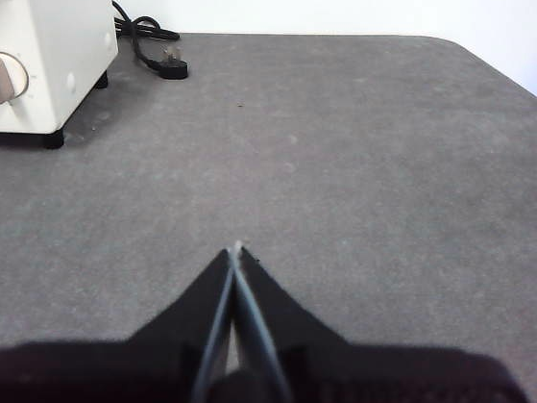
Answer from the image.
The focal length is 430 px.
Operator: I need the width of the plug. Measure in centimeters. Return JSON.
Robot: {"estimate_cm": 3.5}
